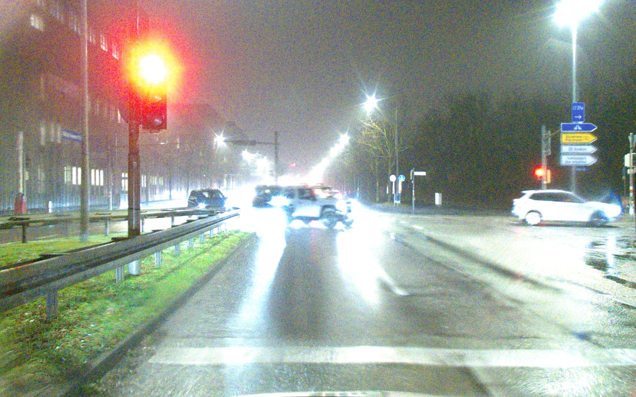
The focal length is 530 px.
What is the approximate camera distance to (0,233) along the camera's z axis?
13.0 metres

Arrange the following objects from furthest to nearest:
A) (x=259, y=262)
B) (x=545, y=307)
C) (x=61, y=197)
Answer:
(x=61, y=197) > (x=259, y=262) > (x=545, y=307)

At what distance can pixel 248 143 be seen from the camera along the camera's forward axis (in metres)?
45.4

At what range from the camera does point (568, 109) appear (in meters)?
26.1

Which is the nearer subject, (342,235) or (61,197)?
(342,235)

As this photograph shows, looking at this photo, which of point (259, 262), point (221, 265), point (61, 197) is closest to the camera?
point (221, 265)

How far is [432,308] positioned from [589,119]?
2241cm

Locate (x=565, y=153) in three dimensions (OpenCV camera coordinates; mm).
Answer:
(11764, -1941, 25974)

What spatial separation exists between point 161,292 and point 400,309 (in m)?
3.24

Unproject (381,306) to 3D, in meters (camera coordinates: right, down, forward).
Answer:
(0.81, 1.47, 7.37)

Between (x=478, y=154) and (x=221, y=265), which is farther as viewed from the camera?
(x=478, y=154)

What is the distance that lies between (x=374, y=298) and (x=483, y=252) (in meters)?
6.81

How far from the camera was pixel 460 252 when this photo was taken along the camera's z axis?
1380 centimetres

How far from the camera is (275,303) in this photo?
754cm

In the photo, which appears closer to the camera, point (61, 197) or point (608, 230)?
point (608, 230)

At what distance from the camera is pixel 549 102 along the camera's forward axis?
26233 millimetres

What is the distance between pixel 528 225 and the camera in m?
23.4

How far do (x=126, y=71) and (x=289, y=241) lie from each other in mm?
8825

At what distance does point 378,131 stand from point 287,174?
16.5 m

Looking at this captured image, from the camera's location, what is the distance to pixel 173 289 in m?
7.42

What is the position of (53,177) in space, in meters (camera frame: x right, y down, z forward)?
(-25.49, -1.56, 50.55)

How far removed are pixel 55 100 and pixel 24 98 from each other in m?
6.21

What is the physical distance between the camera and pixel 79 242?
13.3 meters
